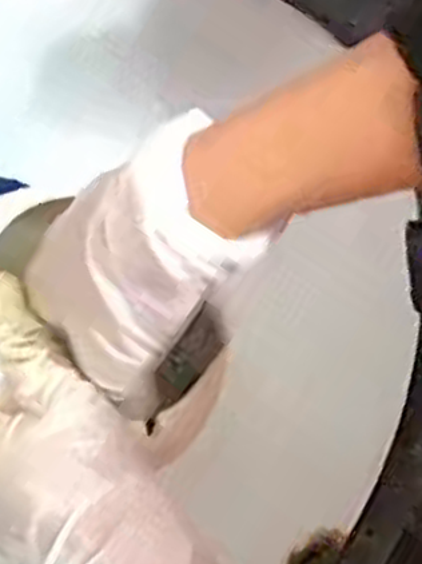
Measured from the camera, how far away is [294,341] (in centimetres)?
61.8

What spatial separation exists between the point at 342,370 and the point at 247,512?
10.4cm

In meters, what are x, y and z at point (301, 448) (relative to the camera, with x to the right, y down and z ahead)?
(0.057, 0.102, 0.613)

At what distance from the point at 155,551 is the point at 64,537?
0.031 m

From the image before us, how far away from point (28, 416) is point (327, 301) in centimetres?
30.6

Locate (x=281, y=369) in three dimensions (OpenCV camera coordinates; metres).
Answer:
(0.045, 0.055, 0.618)

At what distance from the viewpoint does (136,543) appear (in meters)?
0.321

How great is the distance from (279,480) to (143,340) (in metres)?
0.298

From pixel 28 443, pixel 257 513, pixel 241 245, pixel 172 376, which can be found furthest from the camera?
pixel 257 513

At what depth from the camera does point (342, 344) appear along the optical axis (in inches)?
24.23

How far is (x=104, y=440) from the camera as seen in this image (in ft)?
1.109

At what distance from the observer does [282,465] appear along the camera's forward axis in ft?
2.001

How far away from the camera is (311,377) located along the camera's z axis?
0.618 metres

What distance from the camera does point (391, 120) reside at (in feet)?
0.905

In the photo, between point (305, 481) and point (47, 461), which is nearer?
point (47, 461)

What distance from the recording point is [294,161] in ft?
0.977

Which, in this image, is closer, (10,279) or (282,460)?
(10,279)

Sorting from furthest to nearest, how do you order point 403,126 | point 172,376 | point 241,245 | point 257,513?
point 257,513
point 172,376
point 241,245
point 403,126

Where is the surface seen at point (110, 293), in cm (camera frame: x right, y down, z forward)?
(-3.4, 0.3, 32.3)

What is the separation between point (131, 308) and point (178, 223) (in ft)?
0.138

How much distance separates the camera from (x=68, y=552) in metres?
0.322

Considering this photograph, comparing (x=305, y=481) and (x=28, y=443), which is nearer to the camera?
(x=28, y=443)

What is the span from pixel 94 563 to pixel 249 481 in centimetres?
29.4
